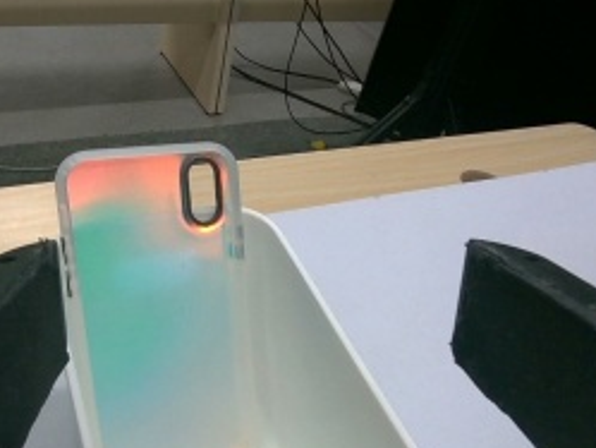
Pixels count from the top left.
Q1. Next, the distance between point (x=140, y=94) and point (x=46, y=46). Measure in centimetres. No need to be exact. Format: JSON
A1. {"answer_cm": 49}

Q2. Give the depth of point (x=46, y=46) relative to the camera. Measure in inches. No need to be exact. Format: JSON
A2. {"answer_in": 74}

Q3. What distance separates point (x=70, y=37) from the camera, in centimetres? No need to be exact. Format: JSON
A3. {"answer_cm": 199}

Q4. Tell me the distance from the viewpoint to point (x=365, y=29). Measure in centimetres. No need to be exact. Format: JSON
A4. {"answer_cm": 207}

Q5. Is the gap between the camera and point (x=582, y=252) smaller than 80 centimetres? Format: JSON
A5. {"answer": true}

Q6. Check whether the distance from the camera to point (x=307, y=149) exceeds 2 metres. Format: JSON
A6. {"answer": false}

